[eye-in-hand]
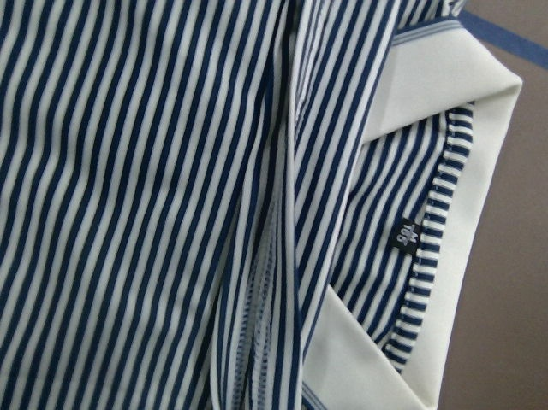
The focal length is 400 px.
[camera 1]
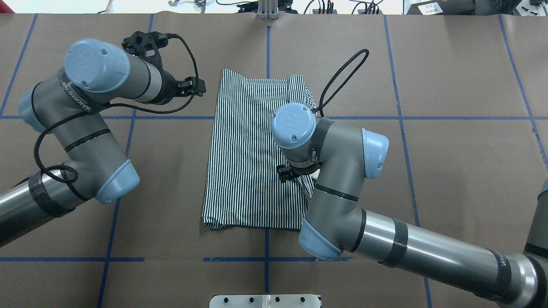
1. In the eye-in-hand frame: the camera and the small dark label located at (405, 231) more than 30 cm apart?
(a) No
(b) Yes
a
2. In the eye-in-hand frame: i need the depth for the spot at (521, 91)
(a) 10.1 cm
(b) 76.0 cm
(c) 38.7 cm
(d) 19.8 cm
d
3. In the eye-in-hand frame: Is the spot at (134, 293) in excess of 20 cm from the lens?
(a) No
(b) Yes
a
